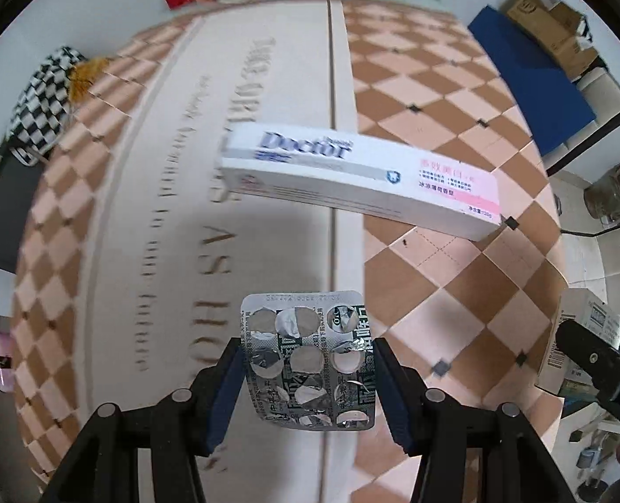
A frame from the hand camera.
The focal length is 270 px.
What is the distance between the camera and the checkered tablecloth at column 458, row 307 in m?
0.176m
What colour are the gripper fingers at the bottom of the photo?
The gripper fingers are black.
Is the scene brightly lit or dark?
Fairly brightly lit
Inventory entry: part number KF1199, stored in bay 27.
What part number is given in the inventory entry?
KF1199
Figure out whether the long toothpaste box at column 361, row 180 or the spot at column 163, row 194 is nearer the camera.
the long toothpaste box at column 361, row 180
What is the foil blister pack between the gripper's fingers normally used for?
A blister pack is normally used to hold individually sealed pills or tablets.
